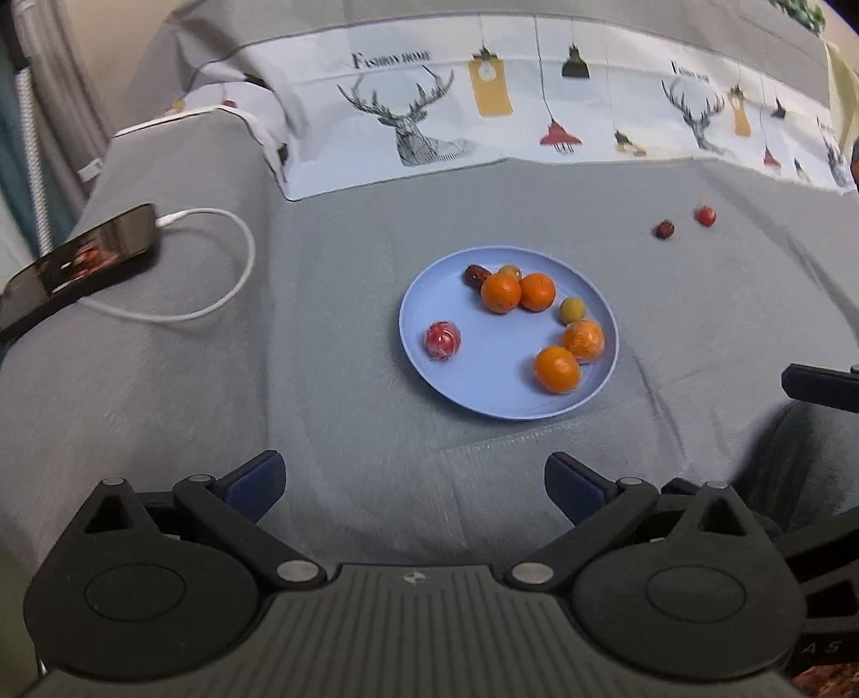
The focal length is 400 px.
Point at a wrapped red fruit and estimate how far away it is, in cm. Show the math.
Position in the image: (443, 340)
Opposite edges: (442, 321), (442, 360)
Span in pixels = 360 − 321 = 39 px
Actual span ≈ 3.3 cm
Distance = focal length × actual span ÷ span in pixels = 400 × 3.3 ÷ 39 = 33.8 cm
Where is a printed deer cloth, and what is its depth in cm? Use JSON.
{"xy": [483, 107], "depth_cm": 56.1}
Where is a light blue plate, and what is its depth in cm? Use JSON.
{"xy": [430, 300], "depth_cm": 37.9}
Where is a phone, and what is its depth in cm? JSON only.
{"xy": [81, 263], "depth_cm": 20.8}
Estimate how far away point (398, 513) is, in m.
0.282
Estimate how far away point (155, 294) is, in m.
0.225
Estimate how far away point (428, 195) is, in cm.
50.2
